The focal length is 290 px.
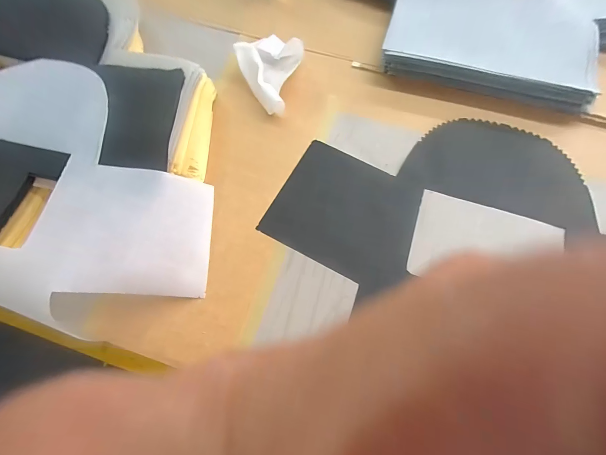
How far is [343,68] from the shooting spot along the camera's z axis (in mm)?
424

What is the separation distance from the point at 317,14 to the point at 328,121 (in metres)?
0.199

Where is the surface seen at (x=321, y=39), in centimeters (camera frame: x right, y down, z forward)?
(2.8, -29.0, 44.4)

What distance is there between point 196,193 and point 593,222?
1.576 feet

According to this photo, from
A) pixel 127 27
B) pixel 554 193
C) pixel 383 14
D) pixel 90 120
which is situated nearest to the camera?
pixel 90 120

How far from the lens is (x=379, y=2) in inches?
17.76

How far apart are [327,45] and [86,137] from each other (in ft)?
1.154

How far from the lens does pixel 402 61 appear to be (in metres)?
0.392

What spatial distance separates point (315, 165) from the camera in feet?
1.246

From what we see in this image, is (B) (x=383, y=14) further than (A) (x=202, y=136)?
Yes

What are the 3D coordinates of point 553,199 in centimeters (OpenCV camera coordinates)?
(31.4, -3.6, 36.0)

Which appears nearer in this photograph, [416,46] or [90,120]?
[90,120]

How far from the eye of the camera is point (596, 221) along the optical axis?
1.133 feet

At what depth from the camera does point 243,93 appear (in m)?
0.411

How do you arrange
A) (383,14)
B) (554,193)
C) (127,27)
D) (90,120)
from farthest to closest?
(383,14) → (127,27) → (554,193) → (90,120)

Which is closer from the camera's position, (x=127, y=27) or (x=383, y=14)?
(x=127, y=27)

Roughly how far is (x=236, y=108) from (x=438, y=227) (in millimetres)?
315

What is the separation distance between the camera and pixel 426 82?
40.9 cm

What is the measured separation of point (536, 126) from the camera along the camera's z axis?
38.8cm

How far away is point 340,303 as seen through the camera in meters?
0.324

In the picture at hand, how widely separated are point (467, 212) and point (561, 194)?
4.95 inches

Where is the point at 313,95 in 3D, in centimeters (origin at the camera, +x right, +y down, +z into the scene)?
(1.5, -18.6, 40.6)

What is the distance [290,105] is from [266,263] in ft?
0.735
